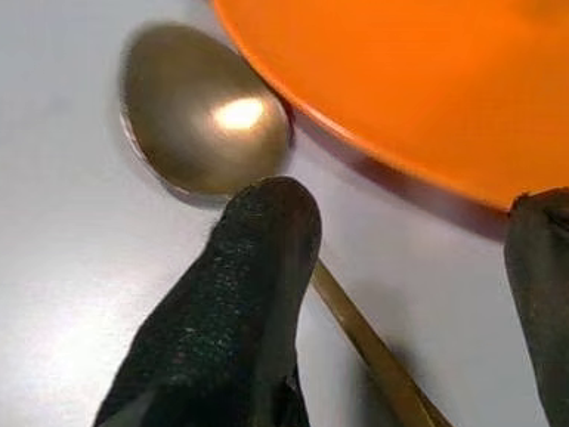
Of the spot at pixel (383, 343) and the spot at pixel (184, 22), the one with the larger depth is the spot at pixel (184, 22).
The camera sees the spot at pixel (299, 170) at a depth of 16.5 cm.
Out of the spot at pixel (547, 365) and the spot at pixel (303, 164), closest to the camera is the spot at pixel (547, 365).
The Euclidean distance from the spot at pixel (401, 308) to the spot at pixel (303, 164) measures 4.9 cm.
The range from the camera to the spot at pixel (401, 308) is 13.9 cm.
The spot at pixel (361, 247) appears at a camera distance of 14.9 cm.
